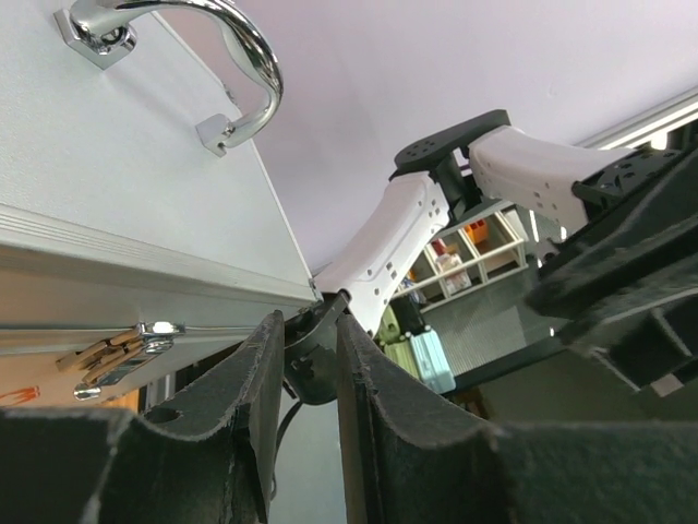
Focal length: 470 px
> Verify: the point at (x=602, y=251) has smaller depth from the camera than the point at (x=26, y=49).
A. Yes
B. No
B. No
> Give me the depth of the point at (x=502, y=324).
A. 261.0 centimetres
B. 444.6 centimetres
B. 444.6 centimetres
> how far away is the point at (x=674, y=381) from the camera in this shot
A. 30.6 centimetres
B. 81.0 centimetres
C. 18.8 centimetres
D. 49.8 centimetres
C. 18.8 centimetres
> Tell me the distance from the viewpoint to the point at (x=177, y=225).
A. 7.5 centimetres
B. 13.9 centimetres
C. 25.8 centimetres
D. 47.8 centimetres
B. 13.9 centimetres
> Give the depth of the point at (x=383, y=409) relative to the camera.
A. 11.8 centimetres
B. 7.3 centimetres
B. 7.3 centimetres
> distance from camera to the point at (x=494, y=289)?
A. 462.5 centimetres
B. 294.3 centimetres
A. 462.5 centimetres
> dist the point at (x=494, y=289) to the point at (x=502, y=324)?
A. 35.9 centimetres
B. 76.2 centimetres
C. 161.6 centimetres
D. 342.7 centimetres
A. 35.9 centimetres
